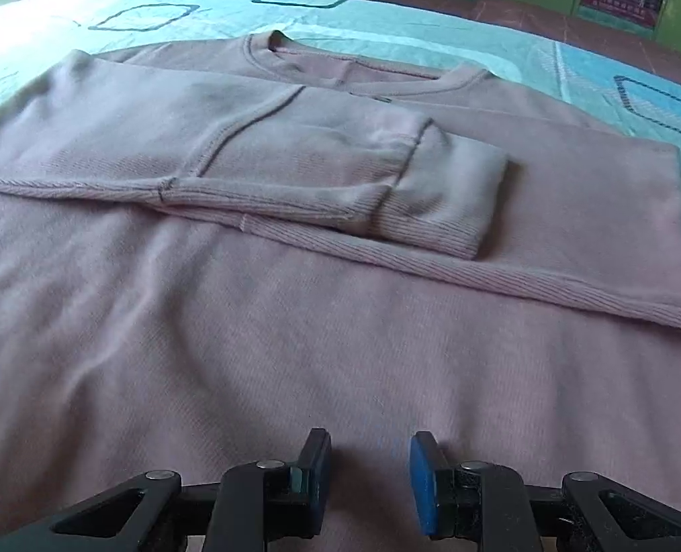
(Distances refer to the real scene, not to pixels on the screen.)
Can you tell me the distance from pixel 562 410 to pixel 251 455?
0.357 ft

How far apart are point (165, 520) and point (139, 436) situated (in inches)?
3.31

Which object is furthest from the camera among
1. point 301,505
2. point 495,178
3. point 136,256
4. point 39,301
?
point 495,178

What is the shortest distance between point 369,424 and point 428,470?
6.3 cm

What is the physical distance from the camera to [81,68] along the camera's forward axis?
0.377m

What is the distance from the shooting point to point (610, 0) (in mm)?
1842

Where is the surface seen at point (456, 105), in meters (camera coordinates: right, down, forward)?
(0.078, -0.119, 0.328)

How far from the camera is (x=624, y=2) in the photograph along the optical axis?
5.963 feet

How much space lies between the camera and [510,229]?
228mm

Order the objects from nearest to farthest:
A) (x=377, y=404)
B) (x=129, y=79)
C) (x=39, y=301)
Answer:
(x=377, y=404) < (x=39, y=301) < (x=129, y=79)

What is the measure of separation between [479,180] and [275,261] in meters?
0.111

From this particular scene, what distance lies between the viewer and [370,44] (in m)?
0.421

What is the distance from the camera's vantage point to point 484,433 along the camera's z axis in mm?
157

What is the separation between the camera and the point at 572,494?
7.5 cm

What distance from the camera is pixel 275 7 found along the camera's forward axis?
1.658 ft

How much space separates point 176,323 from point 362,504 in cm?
9.7

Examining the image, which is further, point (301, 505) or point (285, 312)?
point (285, 312)

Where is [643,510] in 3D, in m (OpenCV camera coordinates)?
(0.051, 0.039, 0.066)

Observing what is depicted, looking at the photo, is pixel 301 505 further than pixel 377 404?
No

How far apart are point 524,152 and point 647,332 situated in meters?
0.138

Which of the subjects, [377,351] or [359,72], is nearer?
[377,351]

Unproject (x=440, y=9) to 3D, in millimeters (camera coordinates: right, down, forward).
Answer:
(320, -908, 1502)

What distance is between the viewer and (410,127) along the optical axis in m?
0.276
